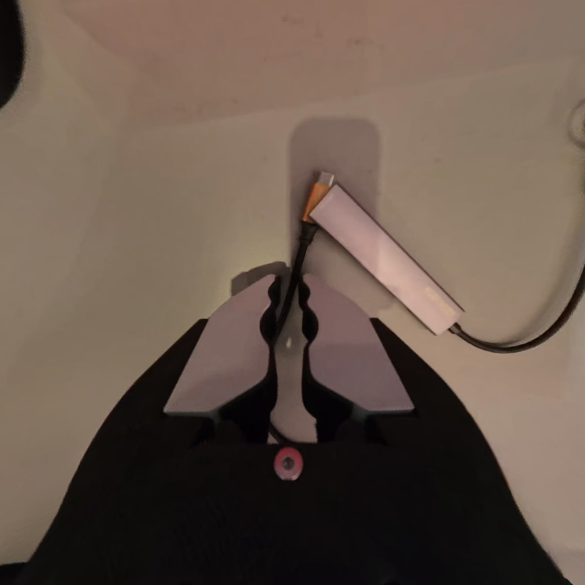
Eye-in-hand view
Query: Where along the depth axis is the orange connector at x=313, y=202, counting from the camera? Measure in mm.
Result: 131 mm
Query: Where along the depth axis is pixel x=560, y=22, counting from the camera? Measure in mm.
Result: 119 mm
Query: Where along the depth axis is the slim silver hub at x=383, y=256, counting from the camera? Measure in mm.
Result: 136 mm
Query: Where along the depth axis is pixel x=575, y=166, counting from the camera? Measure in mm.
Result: 133 mm
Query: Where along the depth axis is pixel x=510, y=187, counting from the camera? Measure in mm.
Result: 135 mm
